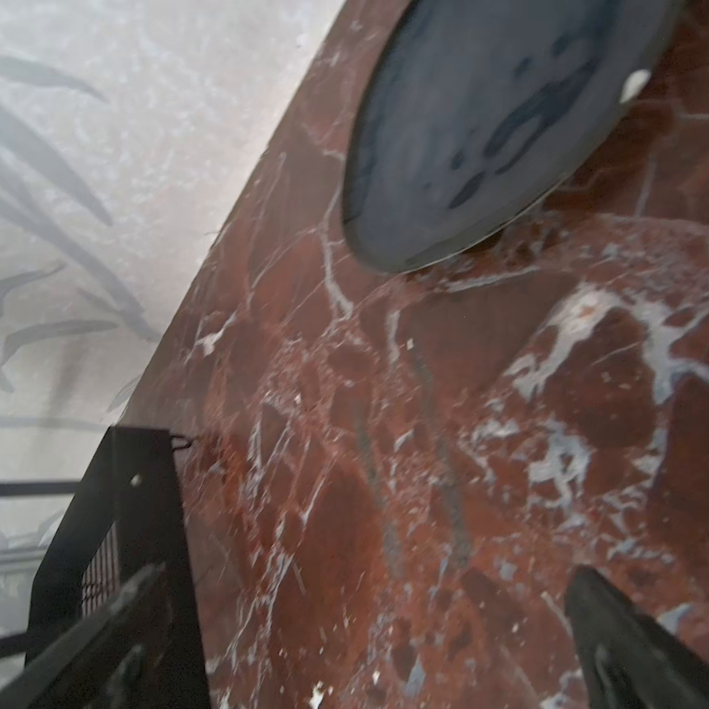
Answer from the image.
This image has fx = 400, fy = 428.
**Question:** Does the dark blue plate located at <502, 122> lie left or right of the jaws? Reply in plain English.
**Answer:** Should be right.

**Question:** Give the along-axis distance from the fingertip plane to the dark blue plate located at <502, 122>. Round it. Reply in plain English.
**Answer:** 16 centimetres or so.

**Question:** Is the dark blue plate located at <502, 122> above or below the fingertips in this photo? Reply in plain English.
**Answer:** The dark blue plate located at <502, 122> appears above the fingertips in the photo.

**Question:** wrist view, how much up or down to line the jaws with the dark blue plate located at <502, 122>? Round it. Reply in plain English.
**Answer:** You need 10 centimetres up.

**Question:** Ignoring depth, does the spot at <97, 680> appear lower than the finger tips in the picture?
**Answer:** Yes.

